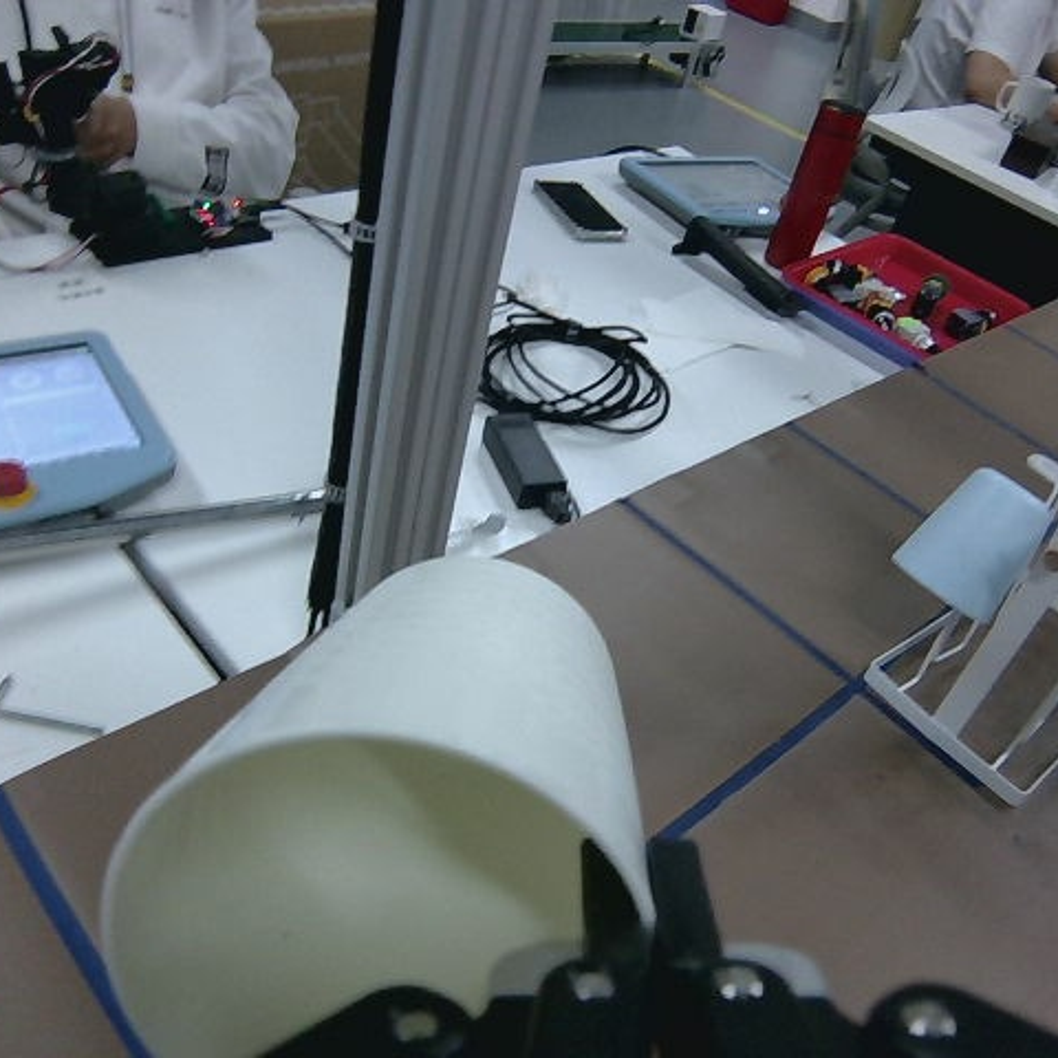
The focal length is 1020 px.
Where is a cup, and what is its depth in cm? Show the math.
Location: (1021, 100)
Edge pixels: (997, 110), (1054, 91)
Span in the image = √((1054 - 997)² + (110 - 91)²) = 60 px
True span ≈ 13.0 cm
Depth = focal length × true span / span in the image = 1020 × 13.0 / 60 = 221.0 cm
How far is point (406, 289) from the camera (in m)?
0.48
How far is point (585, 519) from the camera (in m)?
0.80
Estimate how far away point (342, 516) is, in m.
0.59
